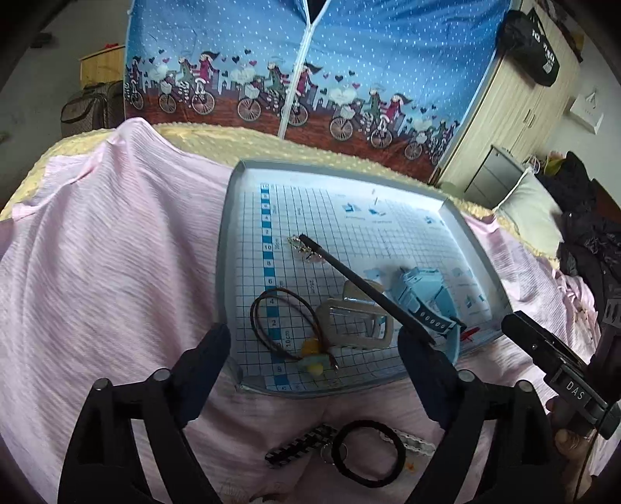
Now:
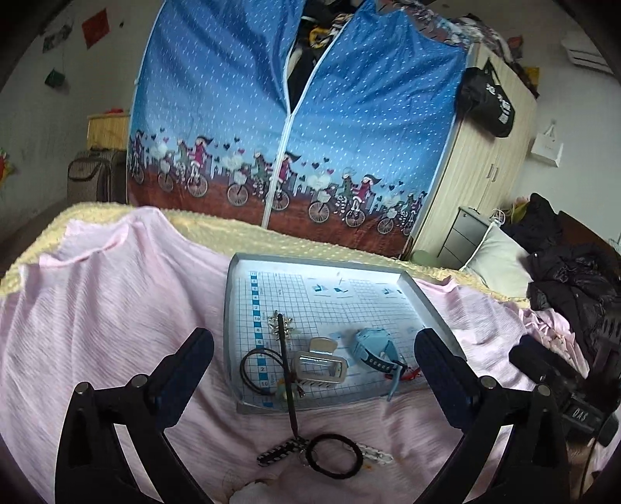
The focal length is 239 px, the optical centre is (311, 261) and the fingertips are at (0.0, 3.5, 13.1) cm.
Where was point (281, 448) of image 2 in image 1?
[299, 442]
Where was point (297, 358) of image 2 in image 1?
[324, 308]
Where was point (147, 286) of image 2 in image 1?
[120, 213]
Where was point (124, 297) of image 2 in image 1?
[89, 234]
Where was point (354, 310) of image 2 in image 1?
[395, 239]
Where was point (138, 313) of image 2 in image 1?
[106, 253]
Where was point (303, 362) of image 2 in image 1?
[331, 313]
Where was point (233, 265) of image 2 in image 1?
[236, 175]
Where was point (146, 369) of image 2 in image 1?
[108, 334]
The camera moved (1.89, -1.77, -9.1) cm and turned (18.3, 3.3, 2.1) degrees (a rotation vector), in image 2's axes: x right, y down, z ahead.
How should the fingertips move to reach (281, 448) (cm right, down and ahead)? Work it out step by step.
Same point in image 1: (299, 442)
Lens distortion: noticeable, but triangulation still works here
Without the rotation = (299, 442) rotated by (-18.3, -3.3, -2.1) degrees = (288, 610)
Shift in y = 610 - 448 = 162 px
Pixels from centre = 610 - 261 = 349 px
Depth = (focal length * move down - pixels from centre * move ahead) / shift = (239 * (-1.77) - 349 * (-9.1)) / 162 = (-423.03 - (-3175.9)) / 162 = 2752.87 / 162 = 17.0 cm
Right of the camera ≈ -2.8 cm
Down from the camera ≈ 17.3 cm
Offset = (right, down, depth) - fingertips = (-2.8, 17.3, 17.0) - (0.0, 3.5, 13.1) = (-2.8, 13.8, 3.9) cm
Between the fingers? no
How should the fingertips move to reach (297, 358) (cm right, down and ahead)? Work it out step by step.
Same point in image 1: (324, 308)
Lens distortion: too large to triangulate
Estimated depth ≈ 24.4 cm
Right of the camera ≈ -1.6 cm
Down from the camera ≈ 10.6 cm
Offset = (right, down, depth) - fingertips = (-1.6, 10.6, 24.4) - (0.0, 3.5, 13.1) = (-1.6, 7.1, 11.3) cm
Between the fingers? no
